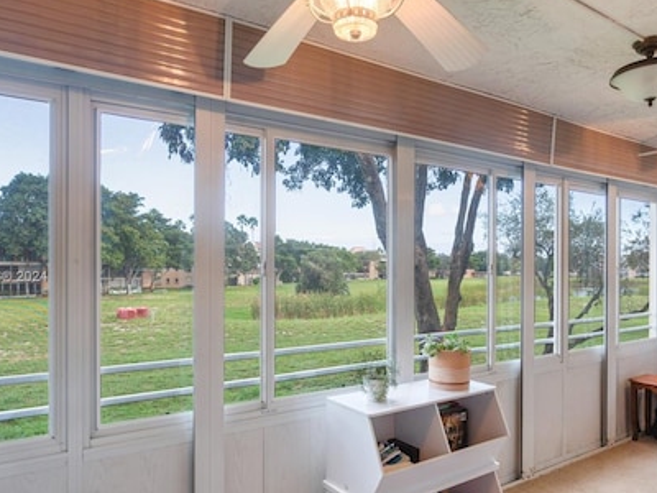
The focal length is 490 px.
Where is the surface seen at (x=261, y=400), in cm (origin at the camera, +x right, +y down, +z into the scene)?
(-32, 76, 237)

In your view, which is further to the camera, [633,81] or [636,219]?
[636,219]

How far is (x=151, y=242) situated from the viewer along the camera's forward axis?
2179 millimetres

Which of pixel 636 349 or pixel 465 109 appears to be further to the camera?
pixel 636 349

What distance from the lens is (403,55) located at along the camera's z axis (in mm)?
2457

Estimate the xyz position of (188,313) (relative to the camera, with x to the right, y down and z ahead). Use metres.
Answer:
(-0.62, 0.30, 2.21)

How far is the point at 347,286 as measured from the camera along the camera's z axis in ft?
8.91

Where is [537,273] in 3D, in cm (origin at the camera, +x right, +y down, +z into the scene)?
(157, 21, 352)

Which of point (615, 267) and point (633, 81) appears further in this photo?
point (615, 267)

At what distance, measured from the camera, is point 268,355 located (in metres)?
2.41

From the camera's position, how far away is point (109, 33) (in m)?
1.91

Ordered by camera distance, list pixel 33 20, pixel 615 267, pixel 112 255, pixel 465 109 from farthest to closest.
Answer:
pixel 615 267 → pixel 465 109 → pixel 112 255 → pixel 33 20

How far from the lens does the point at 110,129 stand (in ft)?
7.01

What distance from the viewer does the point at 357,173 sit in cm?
276

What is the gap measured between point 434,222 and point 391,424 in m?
1.28

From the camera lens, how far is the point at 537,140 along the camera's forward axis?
3.27 m

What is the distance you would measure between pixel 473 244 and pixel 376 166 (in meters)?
0.94

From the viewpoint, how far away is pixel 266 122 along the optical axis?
2450 mm

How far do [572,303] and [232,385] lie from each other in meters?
2.82

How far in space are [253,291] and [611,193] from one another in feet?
10.6

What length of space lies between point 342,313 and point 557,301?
6.38 feet

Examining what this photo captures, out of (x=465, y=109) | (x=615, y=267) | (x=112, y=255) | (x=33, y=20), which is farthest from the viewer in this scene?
(x=615, y=267)

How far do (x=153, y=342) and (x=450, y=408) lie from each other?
1582mm
